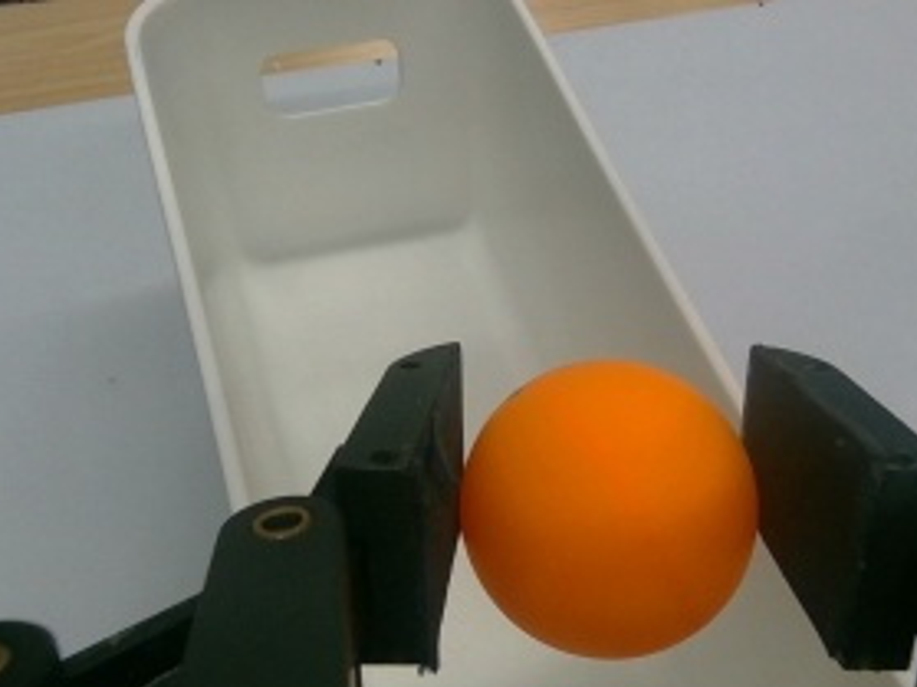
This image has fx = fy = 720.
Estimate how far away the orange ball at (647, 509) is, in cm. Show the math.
Real span ≈ 3.7 cm
Endpoints: (461, 509), (754, 509)
Span in pixels = 754 - 461 = 293 px
Depth = focal length × real span / span in pixels = 720 × 3.7 / 293 = 9.1 cm
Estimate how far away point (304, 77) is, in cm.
30.9
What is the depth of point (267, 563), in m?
0.066
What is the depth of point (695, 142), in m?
0.319
